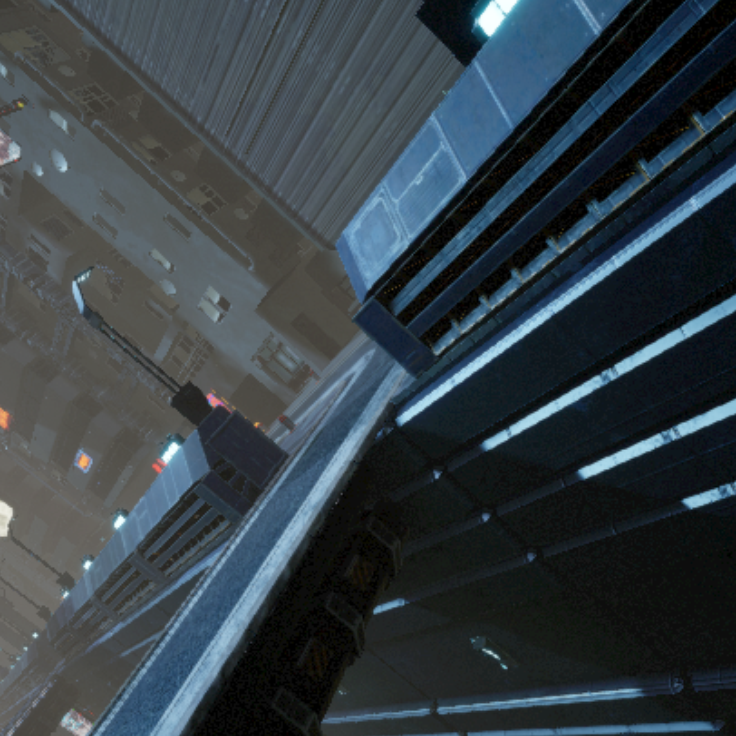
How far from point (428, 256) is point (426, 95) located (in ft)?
36.5

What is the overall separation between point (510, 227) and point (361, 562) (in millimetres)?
4690

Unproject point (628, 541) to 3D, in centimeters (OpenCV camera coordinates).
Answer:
(326, 221, 732)

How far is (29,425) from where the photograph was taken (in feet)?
116

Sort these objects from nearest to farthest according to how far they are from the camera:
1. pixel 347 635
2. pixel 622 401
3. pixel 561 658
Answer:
pixel 622 401, pixel 347 635, pixel 561 658

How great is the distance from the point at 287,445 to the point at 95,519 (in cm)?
4526

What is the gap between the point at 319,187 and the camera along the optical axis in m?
19.2

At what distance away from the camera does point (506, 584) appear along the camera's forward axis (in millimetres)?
8813

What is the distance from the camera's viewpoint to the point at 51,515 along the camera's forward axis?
50244mm

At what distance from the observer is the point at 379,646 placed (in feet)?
40.0

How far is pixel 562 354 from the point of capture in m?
6.22

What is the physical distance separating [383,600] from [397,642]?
1.72 metres

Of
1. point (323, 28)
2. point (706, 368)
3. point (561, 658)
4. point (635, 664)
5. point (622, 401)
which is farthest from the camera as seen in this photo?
point (323, 28)

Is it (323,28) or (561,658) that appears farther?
(323,28)

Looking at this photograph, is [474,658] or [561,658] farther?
[474,658]

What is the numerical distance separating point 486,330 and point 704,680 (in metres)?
6.31

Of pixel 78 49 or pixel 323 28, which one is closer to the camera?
pixel 323 28

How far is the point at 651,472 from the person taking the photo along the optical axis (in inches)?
260

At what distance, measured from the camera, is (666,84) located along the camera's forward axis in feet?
16.6

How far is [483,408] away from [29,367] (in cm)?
3140

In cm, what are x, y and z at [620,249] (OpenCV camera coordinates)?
(228, -105, 554)

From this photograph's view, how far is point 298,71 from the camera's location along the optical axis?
17.4 m

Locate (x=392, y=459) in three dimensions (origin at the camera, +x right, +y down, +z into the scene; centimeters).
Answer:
(33, 134, 823)
